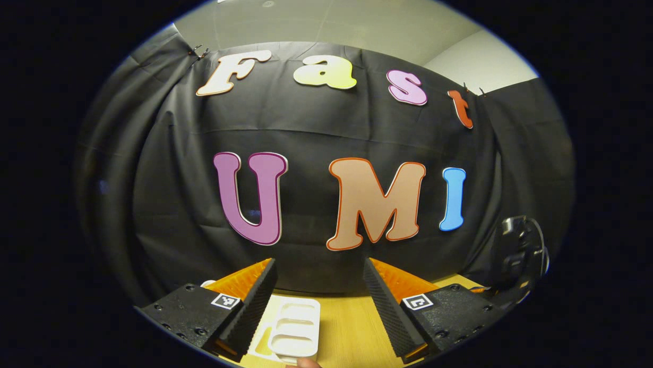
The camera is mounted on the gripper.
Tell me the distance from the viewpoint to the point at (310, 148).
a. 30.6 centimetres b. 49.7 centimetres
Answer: b
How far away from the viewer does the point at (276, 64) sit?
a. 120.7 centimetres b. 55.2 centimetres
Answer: b
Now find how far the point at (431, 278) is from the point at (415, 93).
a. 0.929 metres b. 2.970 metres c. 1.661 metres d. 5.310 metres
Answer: a
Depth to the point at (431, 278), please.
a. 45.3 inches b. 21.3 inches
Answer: b
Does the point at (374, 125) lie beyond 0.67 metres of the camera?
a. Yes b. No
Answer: b
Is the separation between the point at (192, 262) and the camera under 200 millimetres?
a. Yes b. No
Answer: b
